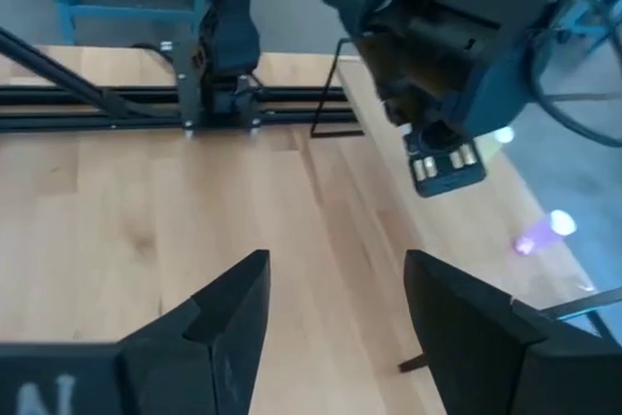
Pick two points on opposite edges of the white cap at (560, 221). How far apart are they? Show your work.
Actual size ~ 2.9 cm
Edge pixels: (551, 212), (571, 232)
Apparent size = sqrt((571 - 551)**2 + (232 - 212)**2) = 28 px
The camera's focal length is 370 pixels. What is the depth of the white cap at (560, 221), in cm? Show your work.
Depth = focal length * actual size / apparent size = 370 * 2.9 / 28 = 38.3 cm
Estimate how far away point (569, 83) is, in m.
2.845
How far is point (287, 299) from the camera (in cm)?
48.1
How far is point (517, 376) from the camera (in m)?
0.058
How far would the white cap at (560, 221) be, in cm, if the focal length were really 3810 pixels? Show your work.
Depth = focal length * actual size / apparent size = 3810 * 2.9 / 28 = 394.6 cm
